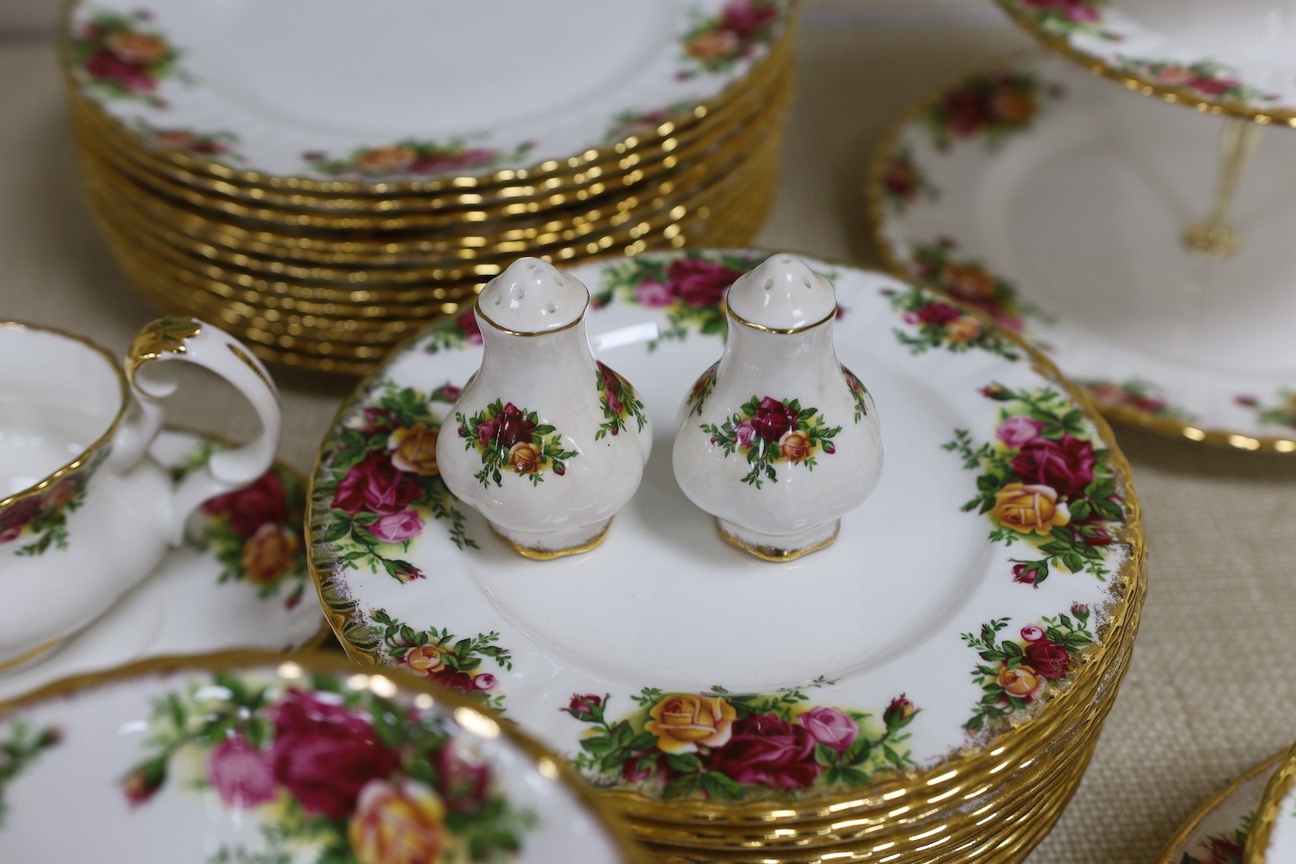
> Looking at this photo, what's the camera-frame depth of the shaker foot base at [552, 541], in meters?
0.461 meters.
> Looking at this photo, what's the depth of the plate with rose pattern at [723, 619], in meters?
0.448 meters.
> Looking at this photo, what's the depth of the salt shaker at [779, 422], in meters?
0.438 meters.
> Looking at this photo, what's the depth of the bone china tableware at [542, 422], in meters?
0.438 meters.
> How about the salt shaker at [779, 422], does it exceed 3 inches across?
No.
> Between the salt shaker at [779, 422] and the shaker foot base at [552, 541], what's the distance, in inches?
2.7 inches.
